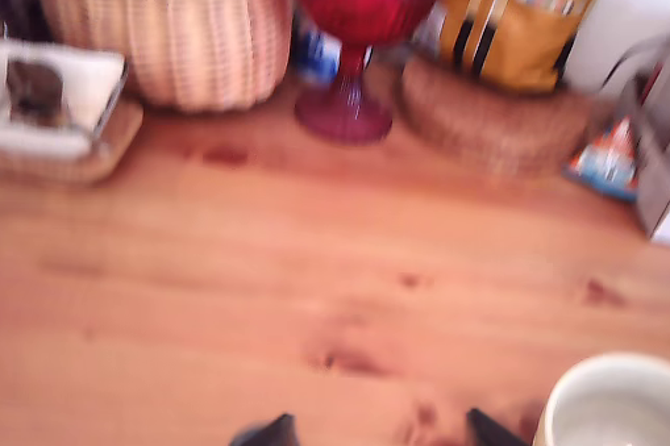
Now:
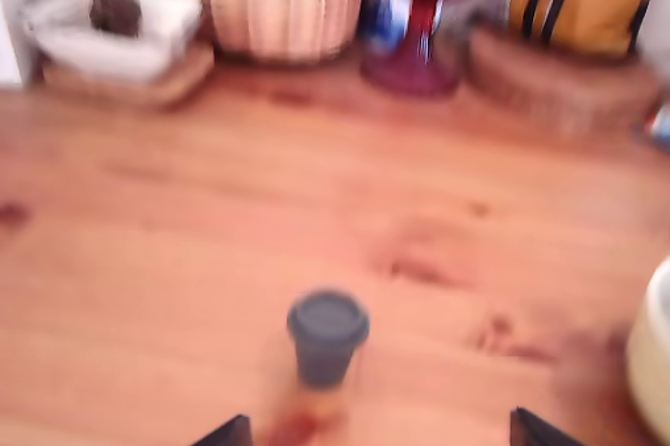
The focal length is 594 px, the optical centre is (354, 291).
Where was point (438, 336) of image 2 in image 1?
[369, 434]
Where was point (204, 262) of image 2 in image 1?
[145, 372]
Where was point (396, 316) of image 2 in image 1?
[330, 415]
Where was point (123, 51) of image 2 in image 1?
[47, 139]
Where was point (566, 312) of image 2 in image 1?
[487, 393]
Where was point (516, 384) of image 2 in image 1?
out of view
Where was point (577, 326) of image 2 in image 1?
[496, 409]
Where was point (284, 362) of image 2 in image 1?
out of view
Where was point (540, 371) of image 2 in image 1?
out of view
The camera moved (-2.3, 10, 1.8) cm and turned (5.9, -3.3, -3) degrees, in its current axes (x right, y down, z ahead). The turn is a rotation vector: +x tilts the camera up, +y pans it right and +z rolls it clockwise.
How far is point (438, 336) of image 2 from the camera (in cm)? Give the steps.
Match in image 1: (369, 434)
Lens distortion: small
Corrected for the turn = (369, 434) rotated by (-5.9, 3.3, 3) degrees = (395, 503)
Disparity in y = 503 - 336 = 167 px
Pixels from centre = 503 - 291 = 212 px
Depth = (focal length * move down - pixels from centre * move ahead) / disparity = (594 * 10 - 212 * 1.8) / 167 = (5940 - 381.6) / 167 = 5558.4 / 167 = 33.3 cm
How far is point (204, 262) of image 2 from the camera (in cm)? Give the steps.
Match in image 1: (145, 372)
Lens distortion: small
Corrected for the turn = (145, 372) rotated by (-5.9, 3.3, 3) degrees = (174, 423)
Disparity in y = 423 - 262 = 161 px
Pixels from centre = 423 - 291 = 132 px
Depth = (focal length * move down - pixels from centre * move ahead) / disparity = (594 * 10 - 132 * 1.8) / 161 = (5940 - 237.6) / 161 = 5702.4 / 161 = 35.4 cm
